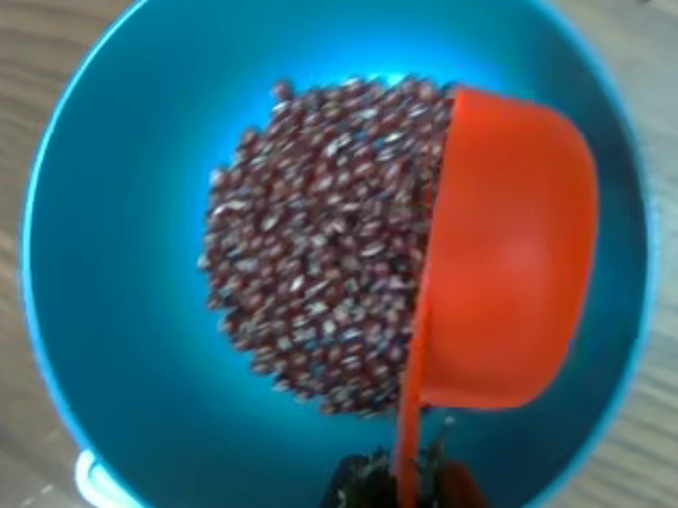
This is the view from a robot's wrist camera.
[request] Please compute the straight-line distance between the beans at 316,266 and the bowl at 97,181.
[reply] 7.1 cm or so.
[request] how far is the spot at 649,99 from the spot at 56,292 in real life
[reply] About 21.1 cm apart.
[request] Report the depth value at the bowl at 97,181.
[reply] Its depth is about 21.4 cm.
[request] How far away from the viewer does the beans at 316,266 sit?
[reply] The camera is 23.3 cm from the beans at 316,266.
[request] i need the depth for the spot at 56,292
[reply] About 20.5 cm.
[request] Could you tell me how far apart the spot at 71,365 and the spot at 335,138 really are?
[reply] Estimated: 10.4 cm.
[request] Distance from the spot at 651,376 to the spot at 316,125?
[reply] Just about 15.3 cm.
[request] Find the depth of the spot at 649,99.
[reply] I'd estimate 24.9 cm.
